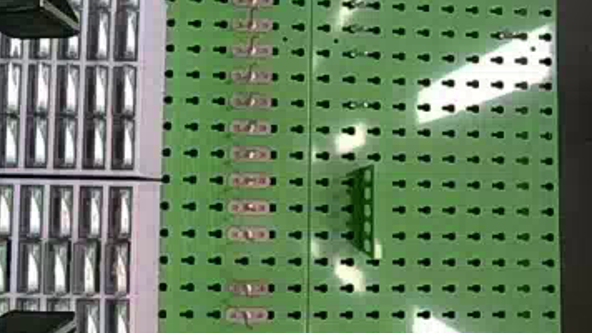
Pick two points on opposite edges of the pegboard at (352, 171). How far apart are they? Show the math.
Actual size ≈ 75.5 cm
Edges: (165, 171), (556, 171)
Apparent size = 556 − 165 = 391 px
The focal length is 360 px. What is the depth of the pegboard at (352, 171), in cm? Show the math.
Depth = focal length × actual size / apparent size = 360 × 75.5 / 391 = 69.5 cm
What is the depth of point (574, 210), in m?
0.763
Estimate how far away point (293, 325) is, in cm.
66.4
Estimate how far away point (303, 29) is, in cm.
69.8
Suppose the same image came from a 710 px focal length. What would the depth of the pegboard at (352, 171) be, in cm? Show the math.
Depth = focal length × actual size / apparent size = 710 × 75.5 / 391 = 137.1 cm
